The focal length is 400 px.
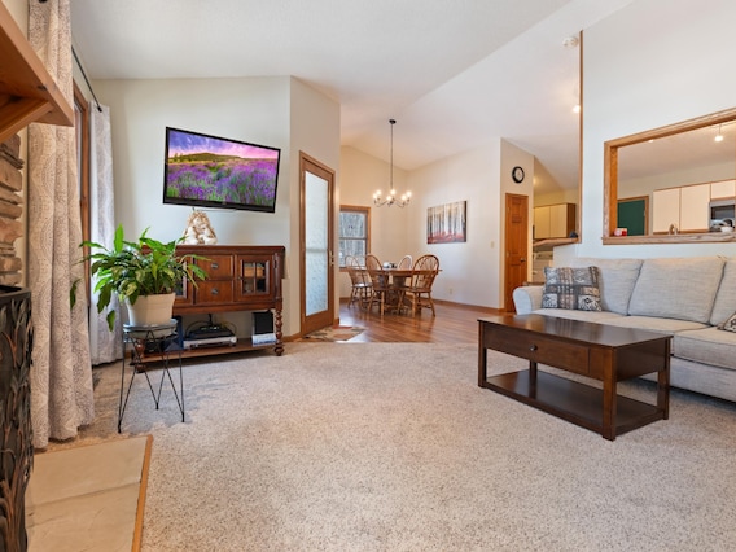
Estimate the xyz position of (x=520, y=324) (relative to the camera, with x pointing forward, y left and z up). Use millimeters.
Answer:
(2462, -938, -300)

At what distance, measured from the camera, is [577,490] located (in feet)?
4.88

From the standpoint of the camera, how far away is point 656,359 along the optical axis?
209cm

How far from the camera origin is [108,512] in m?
1.26

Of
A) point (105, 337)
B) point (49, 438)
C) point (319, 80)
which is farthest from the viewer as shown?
point (319, 80)

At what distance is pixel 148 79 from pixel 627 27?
14.3ft

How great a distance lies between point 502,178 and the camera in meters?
6.26

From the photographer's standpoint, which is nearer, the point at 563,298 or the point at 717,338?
the point at 717,338

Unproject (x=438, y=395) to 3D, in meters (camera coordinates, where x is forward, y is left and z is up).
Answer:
(2.52, -0.45, -0.76)

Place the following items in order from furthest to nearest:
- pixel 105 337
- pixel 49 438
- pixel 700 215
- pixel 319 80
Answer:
pixel 700 215
pixel 319 80
pixel 105 337
pixel 49 438

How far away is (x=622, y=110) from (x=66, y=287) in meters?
4.44

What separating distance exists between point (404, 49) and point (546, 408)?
3392 mm

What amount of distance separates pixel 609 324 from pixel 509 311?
148 inches

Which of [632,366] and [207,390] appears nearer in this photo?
[632,366]

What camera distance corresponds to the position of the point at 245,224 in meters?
3.87

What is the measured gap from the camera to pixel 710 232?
319 cm

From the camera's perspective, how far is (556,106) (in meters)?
5.19

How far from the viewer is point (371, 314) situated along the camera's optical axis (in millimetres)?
6232

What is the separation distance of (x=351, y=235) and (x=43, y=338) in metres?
6.39

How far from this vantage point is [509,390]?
8.18 feet

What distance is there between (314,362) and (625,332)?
2227mm

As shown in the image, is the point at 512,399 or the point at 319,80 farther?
the point at 319,80

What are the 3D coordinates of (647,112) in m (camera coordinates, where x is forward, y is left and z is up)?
(3.47, -2.41, 1.42)
